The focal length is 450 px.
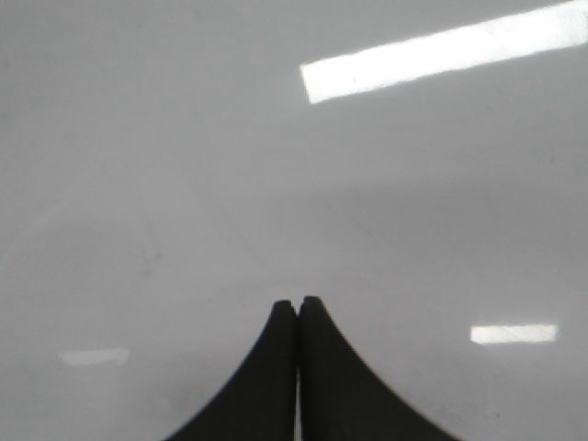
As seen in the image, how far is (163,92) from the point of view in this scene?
0.729 ft

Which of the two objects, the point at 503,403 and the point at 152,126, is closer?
the point at 503,403

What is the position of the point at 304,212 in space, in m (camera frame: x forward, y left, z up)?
(0.187, -0.003, -0.001)

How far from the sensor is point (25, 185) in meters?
0.233

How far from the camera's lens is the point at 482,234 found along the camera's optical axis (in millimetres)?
165

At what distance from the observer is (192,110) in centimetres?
21.5

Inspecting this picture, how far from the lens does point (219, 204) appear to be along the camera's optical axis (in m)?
0.201

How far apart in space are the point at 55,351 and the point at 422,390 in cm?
16.4

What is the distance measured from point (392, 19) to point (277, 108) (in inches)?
2.48

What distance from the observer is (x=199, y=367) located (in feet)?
0.621

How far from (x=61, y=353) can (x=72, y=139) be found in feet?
0.343

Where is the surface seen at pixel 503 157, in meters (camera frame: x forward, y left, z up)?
(0.170, -0.077, 0.020)

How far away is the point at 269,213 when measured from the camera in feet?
0.629

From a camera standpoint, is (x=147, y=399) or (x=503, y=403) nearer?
(x=503, y=403)

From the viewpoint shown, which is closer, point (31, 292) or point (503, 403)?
point (503, 403)

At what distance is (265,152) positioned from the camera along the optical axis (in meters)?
0.200

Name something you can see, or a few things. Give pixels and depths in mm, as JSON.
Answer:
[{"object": "plain board", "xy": [185, 184], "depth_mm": 208}]

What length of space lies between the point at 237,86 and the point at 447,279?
126mm
